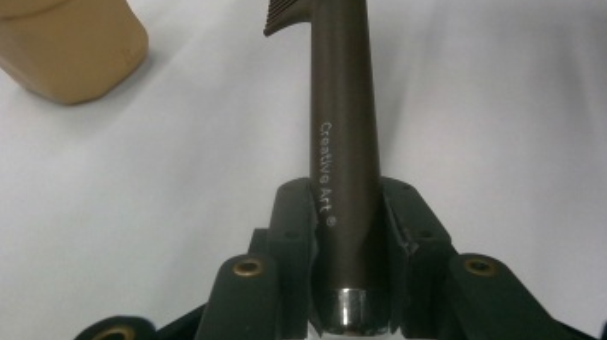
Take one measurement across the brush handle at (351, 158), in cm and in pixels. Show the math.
Real size: about 1.5 cm
Opposite edges: (311, 159), (378, 158)
Size in pixels = sqrt((378 - 311)^2 + (159 - 158)^2) = 67 px
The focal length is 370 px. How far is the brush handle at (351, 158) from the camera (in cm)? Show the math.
Depth = focal length * real size / size in pixels = 370 * 1.5 / 67 = 8.3 cm
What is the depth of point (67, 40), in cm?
19.8
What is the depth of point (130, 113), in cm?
22.4
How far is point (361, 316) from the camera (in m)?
0.076
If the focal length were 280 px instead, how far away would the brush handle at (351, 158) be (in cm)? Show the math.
Depth = focal length * real size / size in pixels = 280 * 1.5 / 67 = 6.3 cm
